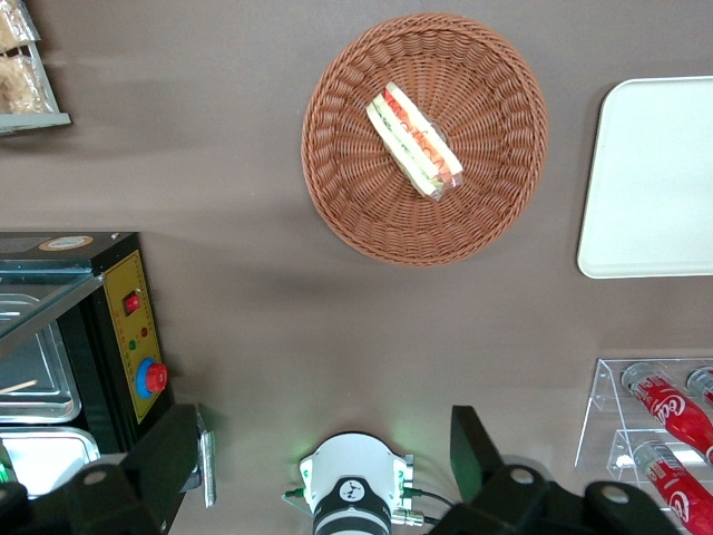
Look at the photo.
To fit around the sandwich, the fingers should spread 5.3 cm.
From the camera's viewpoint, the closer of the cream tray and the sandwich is the sandwich.
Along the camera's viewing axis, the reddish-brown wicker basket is 57.0 cm out.
